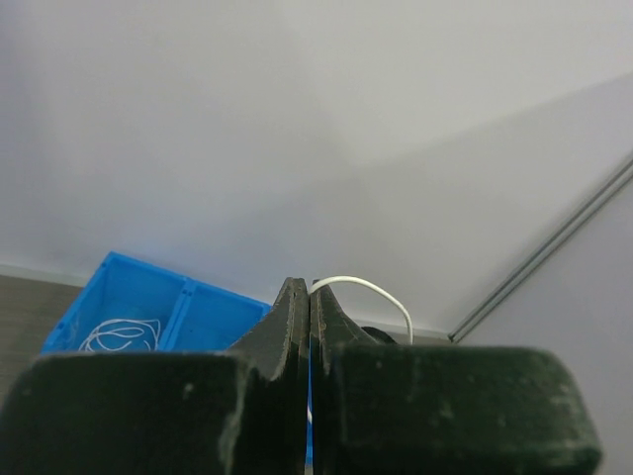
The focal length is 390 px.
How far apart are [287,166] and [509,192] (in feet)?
1.601

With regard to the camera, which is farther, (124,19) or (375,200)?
(375,200)

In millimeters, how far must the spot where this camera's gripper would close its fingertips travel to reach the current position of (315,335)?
58

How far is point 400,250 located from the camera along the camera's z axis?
34.86 inches

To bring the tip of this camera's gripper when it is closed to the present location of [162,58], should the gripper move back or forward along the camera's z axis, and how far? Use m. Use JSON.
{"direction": "forward", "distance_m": 0.397}

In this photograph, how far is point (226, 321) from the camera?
767 mm

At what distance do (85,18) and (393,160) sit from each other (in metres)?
0.518

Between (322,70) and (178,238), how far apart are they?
0.411 meters

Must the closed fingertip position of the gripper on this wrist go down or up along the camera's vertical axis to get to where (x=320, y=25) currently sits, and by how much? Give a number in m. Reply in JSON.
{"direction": "up", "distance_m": 0.327}

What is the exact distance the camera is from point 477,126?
2.331ft

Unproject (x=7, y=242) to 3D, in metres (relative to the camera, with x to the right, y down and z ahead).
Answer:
(-0.556, 0.006, 0.689)

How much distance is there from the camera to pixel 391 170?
0.739 m

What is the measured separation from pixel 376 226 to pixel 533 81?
1.266 feet

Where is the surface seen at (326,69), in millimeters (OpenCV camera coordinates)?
(15, -262, 598)

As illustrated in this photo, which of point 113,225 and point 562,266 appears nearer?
point 113,225

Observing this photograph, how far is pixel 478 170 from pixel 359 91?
1.022 ft

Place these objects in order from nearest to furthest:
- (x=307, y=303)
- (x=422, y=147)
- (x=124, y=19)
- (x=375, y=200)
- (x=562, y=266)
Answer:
1. (x=307, y=303)
2. (x=124, y=19)
3. (x=422, y=147)
4. (x=375, y=200)
5. (x=562, y=266)

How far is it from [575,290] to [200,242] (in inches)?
32.77

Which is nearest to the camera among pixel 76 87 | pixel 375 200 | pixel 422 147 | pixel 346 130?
pixel 76 87

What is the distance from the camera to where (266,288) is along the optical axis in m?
0.886

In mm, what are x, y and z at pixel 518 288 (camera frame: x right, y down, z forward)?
(525, 127, 1006)

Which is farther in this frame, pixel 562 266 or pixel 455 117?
pixel 562 266

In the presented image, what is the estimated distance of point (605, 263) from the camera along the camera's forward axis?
0.831m

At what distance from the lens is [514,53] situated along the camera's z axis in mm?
635

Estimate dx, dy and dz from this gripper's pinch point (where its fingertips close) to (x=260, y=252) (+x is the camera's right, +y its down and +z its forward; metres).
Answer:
(-0.115, 0.009, 0.664)

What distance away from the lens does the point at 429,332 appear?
43.99 inches

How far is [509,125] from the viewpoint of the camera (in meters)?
0.722
